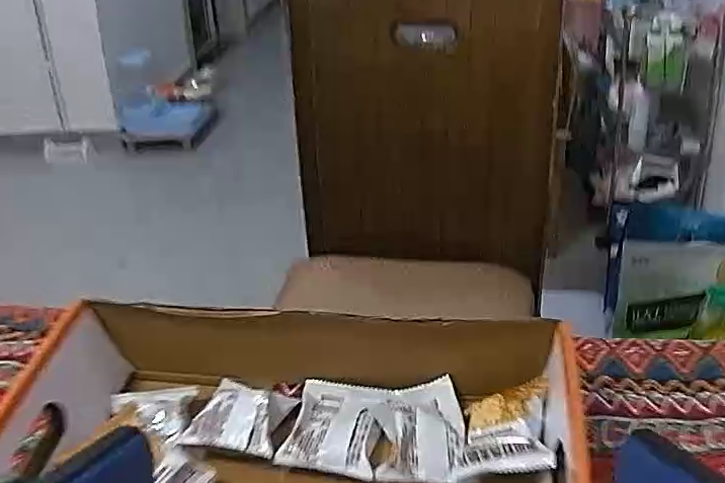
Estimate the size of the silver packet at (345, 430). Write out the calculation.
Real size ≈ 5.2 cm
Endpoints: (297, 421), (379, 437)
Size in pixels = √((379 − 297)² + (437 − 421)²) = 84 px
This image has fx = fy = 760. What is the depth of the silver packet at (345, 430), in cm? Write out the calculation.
Distance from the camera = focal length × real size ÷ size in pixels = 760 × 5.2 ÷ 84 = 47.0 cm
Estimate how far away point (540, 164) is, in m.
1.036
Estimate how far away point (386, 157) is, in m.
1.067
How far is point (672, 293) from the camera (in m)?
1.461
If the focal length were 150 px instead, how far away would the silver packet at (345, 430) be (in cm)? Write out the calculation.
Distance from the camera = focal length × real size ÷ size in pixels = 150 × 5.2 ÷ 84 = 9.3 cm
